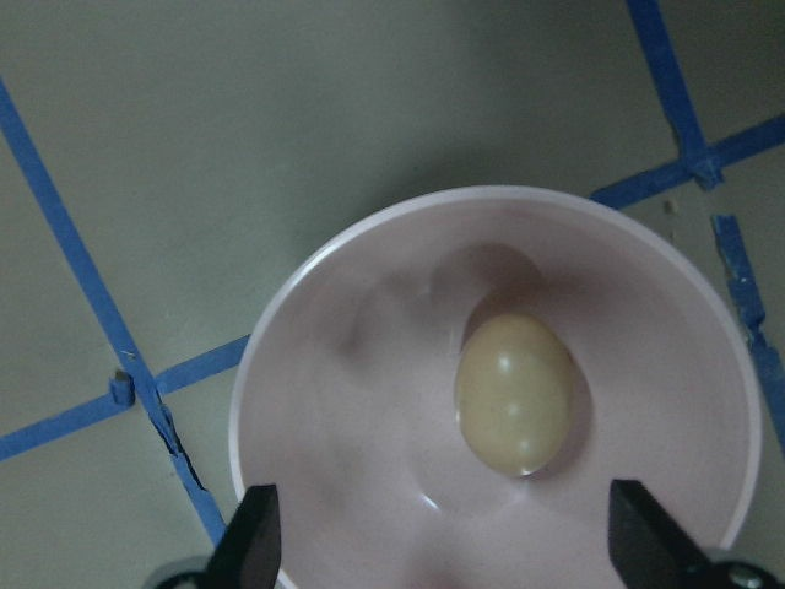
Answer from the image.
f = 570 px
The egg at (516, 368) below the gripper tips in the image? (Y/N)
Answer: N.
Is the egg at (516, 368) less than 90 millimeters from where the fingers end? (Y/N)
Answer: Y.
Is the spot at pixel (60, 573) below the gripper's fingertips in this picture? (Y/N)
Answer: Y.
